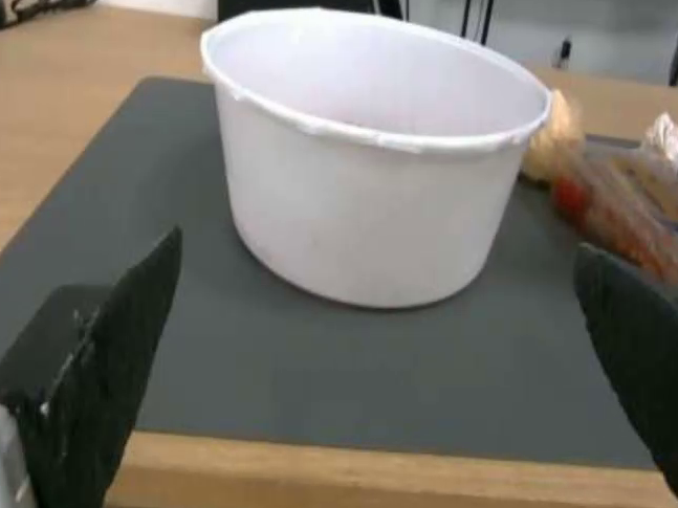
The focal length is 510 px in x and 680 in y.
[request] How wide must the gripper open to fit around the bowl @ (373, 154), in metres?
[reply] 0.184 metres.
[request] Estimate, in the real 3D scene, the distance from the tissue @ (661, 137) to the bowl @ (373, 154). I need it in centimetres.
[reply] 39.0 centimetres.
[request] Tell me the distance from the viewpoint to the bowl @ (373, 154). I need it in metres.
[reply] 0.269 metres.
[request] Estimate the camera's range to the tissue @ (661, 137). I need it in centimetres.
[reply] 50.6 centimetres.
